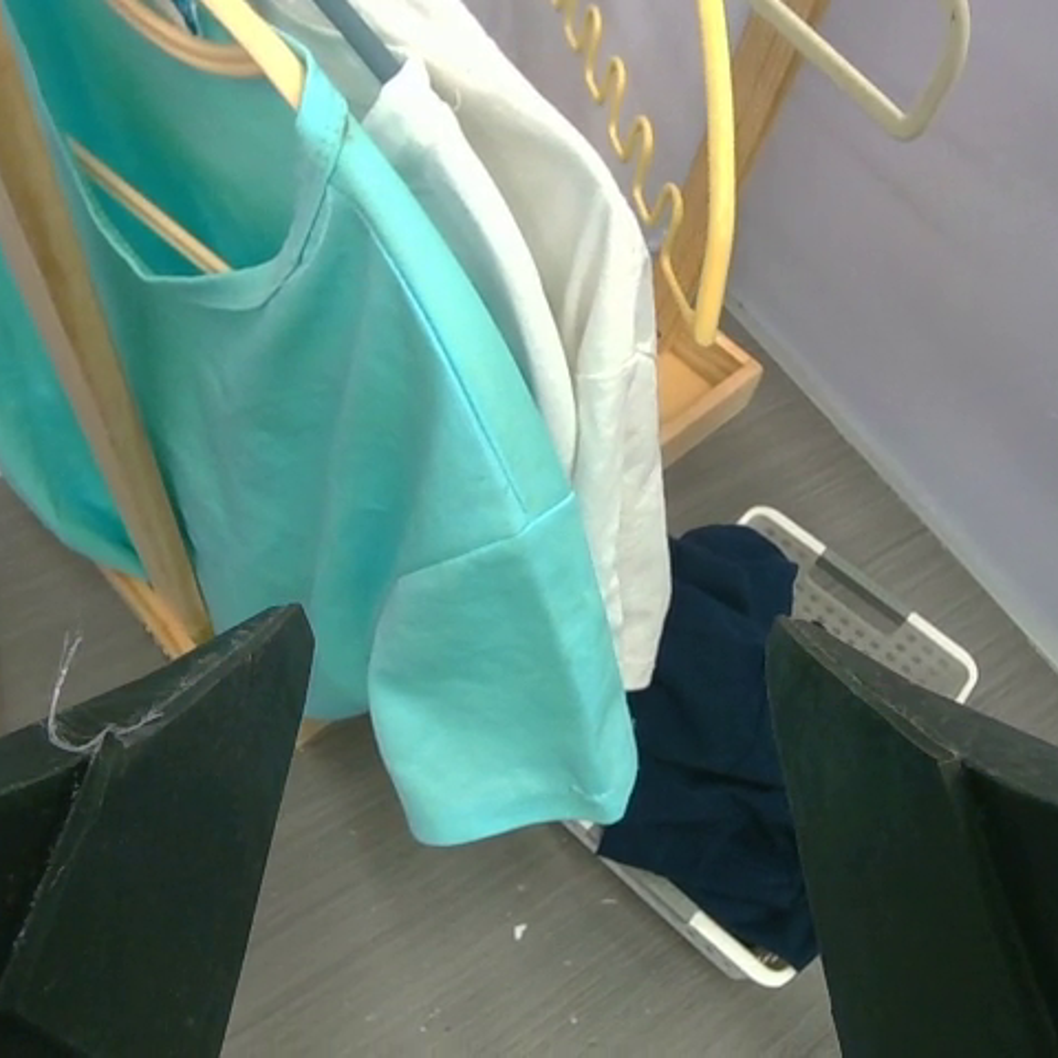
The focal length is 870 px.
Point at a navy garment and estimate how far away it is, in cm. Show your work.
Location: (708, 821)
Endpoints: (689, 534), (709, 912)
Span in the image = √((709 - 689)² + (912 - 534)²) = 379 px
True span ≈ 23.1 cm
Depth = focal length × true span / span in the image = 870 × 23.1 / 379 = 53.0 cm
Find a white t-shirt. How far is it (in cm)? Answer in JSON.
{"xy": [576, 221], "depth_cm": 27.7}
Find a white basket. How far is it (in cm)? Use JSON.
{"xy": [836, 596], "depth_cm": 68.8}
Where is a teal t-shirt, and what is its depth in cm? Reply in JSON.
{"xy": [351, 439], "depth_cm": 31.2}
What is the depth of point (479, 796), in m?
0.343
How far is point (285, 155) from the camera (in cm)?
28.6
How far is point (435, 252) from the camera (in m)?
0.257
